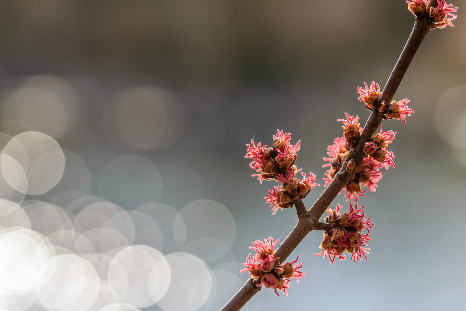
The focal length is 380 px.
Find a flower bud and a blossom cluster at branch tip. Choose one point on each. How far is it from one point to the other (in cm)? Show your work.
Flower bud: pixel (369, 95), depth: about 8.0 cm
Blossom cluster at branch tip: pixel (280, 170), depth: about 8.4 cm
Gap across the image: about 2.4 cm
Depth gap = 8.4 - 8.0 = 0.4 cm
Straight-line distance = sqrt(gap across the image^2 + depth gap^2) = sqrt(2.4^2 + 0.4^2) = 2.4 cm
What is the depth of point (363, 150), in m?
0.081
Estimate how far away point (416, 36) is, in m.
0.078
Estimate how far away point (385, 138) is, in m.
0.080
